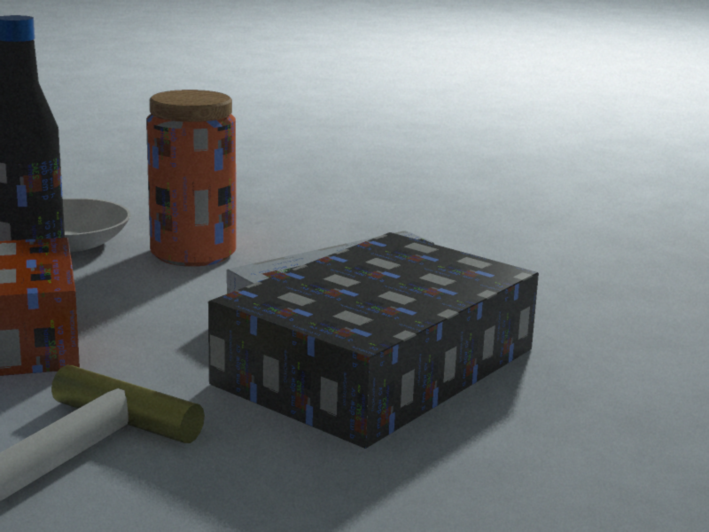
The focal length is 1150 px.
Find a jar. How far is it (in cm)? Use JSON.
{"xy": [191, 176], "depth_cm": 103.3}
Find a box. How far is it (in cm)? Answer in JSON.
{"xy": [370, 334], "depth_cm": 76.5}
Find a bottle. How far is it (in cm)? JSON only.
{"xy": [27, 141], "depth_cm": 94.9}
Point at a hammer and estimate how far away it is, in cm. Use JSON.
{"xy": [95, 423], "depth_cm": 73.3}
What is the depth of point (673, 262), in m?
1.126
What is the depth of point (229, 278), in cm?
94.3
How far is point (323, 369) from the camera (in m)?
0.758
